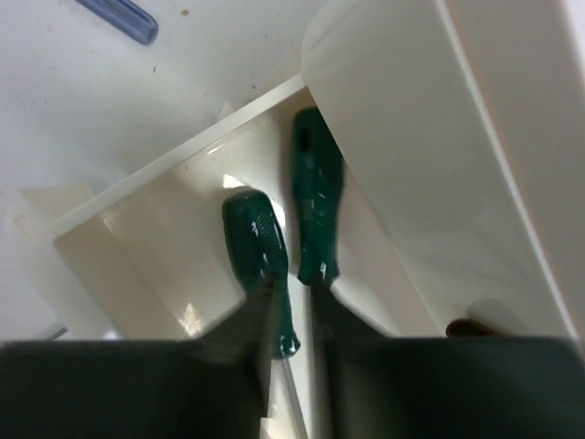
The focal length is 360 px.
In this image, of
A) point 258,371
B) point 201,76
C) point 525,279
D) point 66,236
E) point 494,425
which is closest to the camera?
point 494,425

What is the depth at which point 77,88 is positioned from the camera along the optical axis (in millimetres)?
242

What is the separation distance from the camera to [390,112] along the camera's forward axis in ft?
0.345

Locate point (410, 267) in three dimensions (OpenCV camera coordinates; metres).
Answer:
(0.050, 0.020, 0.157)

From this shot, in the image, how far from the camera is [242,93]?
0.908ft

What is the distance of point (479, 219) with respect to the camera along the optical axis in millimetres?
101

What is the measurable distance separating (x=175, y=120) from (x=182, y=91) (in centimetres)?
2.1

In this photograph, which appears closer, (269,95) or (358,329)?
(358,329)

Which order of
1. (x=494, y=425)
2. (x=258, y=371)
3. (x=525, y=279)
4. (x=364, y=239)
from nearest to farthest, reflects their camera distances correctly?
1. (x=494, y=425)
2. (x=258, y=371)
3. (x=525, y=279)
4. (x=364, y=239)

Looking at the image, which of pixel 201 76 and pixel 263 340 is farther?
pixel 201 76

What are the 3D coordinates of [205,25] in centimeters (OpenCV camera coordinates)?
(-6.8, -14.5, 26.3)

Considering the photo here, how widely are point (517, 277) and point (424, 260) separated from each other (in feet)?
0.141

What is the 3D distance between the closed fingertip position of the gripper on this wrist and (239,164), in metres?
0.093

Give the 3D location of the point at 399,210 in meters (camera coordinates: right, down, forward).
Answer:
(0.039, -0.004, 0.135)

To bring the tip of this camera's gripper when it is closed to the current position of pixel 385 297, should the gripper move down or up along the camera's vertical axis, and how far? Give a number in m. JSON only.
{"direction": "down", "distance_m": 0.028}

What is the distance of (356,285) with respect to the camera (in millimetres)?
236

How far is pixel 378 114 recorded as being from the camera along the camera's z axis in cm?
11.0

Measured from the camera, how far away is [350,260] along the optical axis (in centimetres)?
23.2

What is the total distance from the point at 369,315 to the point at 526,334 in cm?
13.0

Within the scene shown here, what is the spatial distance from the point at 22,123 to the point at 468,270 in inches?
10.89

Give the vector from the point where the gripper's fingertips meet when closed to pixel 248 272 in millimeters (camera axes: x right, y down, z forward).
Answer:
(-24, 3, 43)

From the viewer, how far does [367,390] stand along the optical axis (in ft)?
0.139

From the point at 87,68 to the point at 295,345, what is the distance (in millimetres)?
229

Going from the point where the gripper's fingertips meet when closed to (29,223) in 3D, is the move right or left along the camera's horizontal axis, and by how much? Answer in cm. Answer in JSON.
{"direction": "left", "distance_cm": 8.9}

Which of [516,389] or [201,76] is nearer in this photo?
[516,389]

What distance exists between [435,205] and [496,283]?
0.031 meters

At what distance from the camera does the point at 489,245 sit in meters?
0.104
